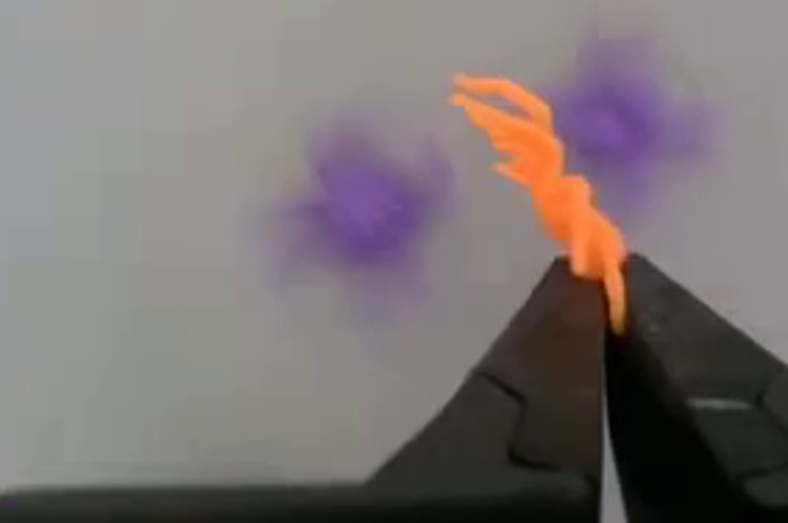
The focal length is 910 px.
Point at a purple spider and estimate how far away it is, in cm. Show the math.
Pixel: (625, 121)
Edge pixels: (576, 65), (661, 164)
Size in pixels = √((661 − 576)² + (164 − 65)²) = 130 px
Physical size ≈ 2.2 cm
Depth = focal length × physical size / size in pixels = 910 × 2.2 / 130 = 15.4 cm
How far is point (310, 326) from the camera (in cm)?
14.5
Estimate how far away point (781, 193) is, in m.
0.149
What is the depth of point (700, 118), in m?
0.152
